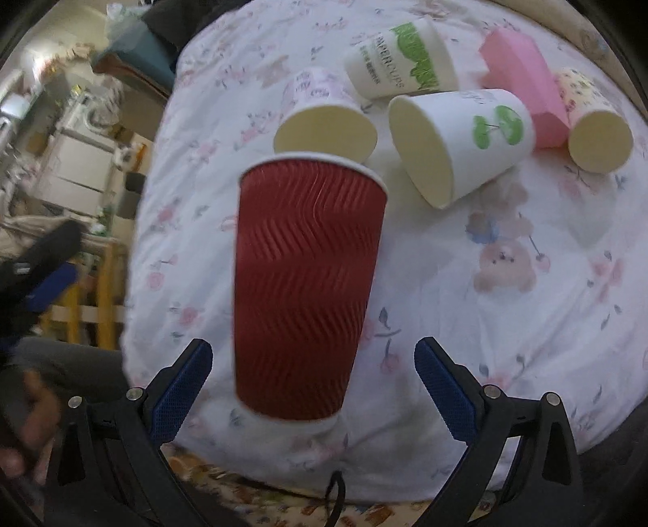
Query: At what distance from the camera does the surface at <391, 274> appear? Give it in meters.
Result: Estimated at 0.152 m.
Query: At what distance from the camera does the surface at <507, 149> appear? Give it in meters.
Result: 0.094 m.
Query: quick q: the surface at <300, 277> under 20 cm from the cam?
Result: Yep.
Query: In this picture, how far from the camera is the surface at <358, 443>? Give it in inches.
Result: Somewhere near 4.9 in.
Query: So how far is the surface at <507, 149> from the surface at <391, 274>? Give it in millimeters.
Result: They're about 107 mm apart.
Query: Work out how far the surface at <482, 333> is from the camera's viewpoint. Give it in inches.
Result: About 4.6 in from the camera.
